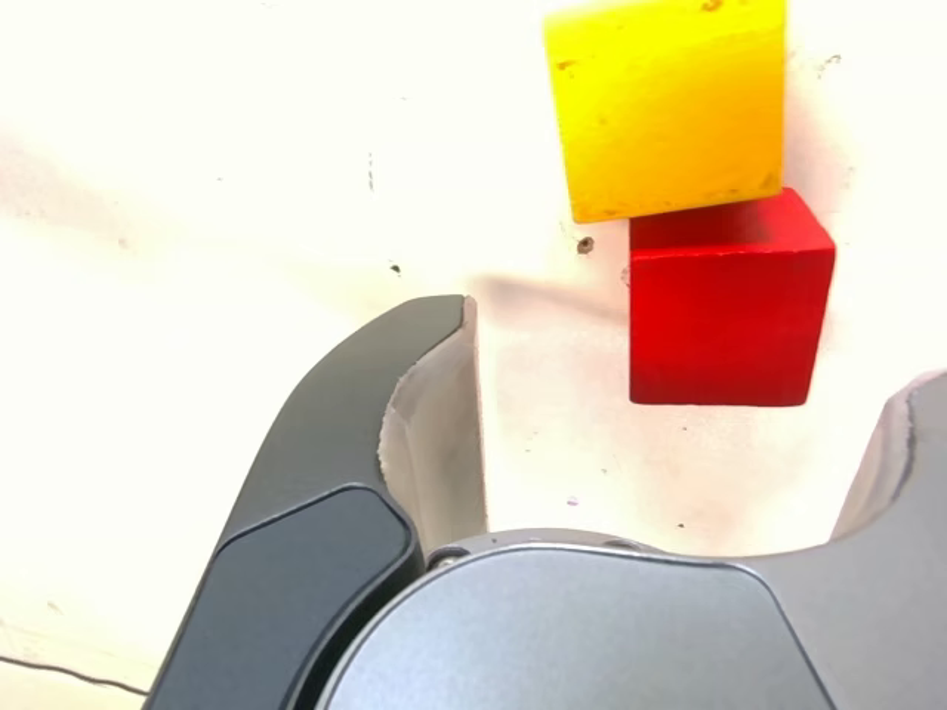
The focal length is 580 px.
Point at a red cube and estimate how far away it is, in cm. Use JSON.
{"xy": [727, 303], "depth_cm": 12.4}
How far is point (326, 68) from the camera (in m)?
0.16
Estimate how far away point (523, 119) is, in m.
0.15
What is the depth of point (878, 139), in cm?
13.7
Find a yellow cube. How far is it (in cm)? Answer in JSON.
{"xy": [666, 105], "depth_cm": 10.7}
